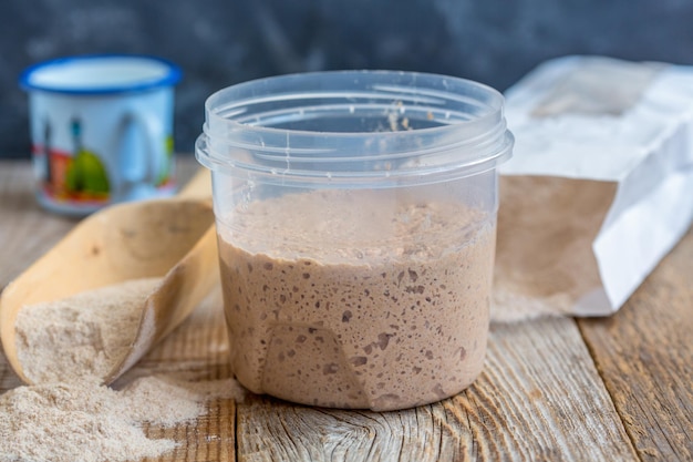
the jar rim long side ... 110 mm
the enamel mug measured width ... 85 mm
the plastic container - width ... 121 mm
the jar rim depth value ... 495 mm
the sourdough starter grasp width ... 94 mm
